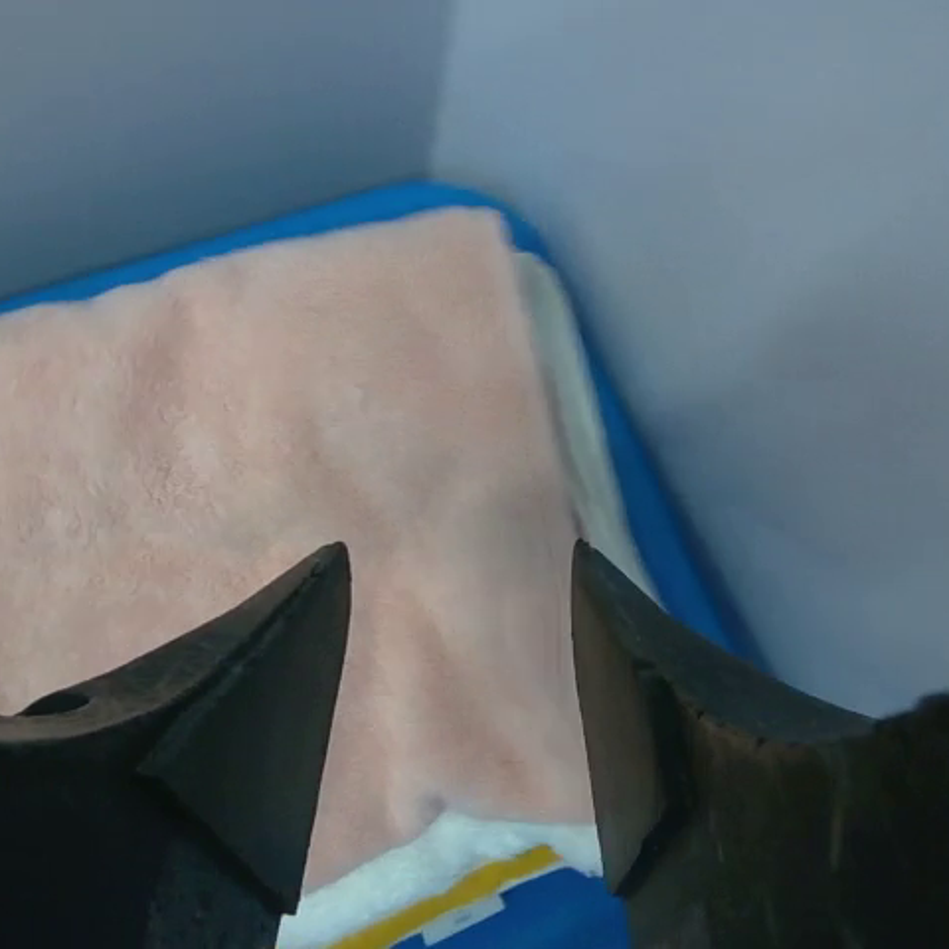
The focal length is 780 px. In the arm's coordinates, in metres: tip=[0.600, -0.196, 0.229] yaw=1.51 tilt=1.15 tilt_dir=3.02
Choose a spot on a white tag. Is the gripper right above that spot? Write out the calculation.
White tag: at (457, 920)
Where the gripper would land: (427, 615)
Gap right in the picture ≈ 0.016 m
Gap up in the picture ≈ -0.101 m
Picture right, in the arm's axes = (cos(yaw), sin(yaw)) = (cos(1.51), sin(1.51)) = (0.061, 0.998)
Picture up, in the arm's axes = (-sin(yaw), cos(yaw)) = (-0.998, 0.061)
Move = gap right · picture right + gap up · picture up = 0.016 · (0.061, 0.998) + (-0.101) · (-0.998, 0.061) = (0.102, 0.010) m
Target = tip + move = (0.600, -0.196) + (0.102, 0.010) = (0.702, -0.186) m
Distance to move = √(0.102² + 0.010²) = 0.102 m
Lined up (within 0.02 m)? 0.102 ≥ 0.02, so no
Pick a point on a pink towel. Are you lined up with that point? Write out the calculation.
Pink towel: at (76, 479)
Where the gripper would land: (427, 615)
Gap right in the picture ≈ -0.105 m
Gap up in the picture ≈ 0.037 m
Picture right, in the arm's axes = (cos(yaw), sin(yaw)) = (cos(1.51), sin(1.51)) = (0.061, 0.998)
Picture up, in the arm's axes = (-sin(yaw), cos(yaw)) = (-0.998, 0.061)
Move = gap right · picture right + gap up · picture up = -0.105 · (0.061, 0.998) + 0.037 · (-0.998, 0.061) = (-0.043, -0.103) m
Target = tip + move = (0.600, -0.196) + (-0.043, -0.103) = (0.557, -0.299) m
Distance to move = √((-0.043)² + (-0.103)²) = 0.112 m
Lined up (within 0.02 m)? 0.112 ≥ 0.02, so no
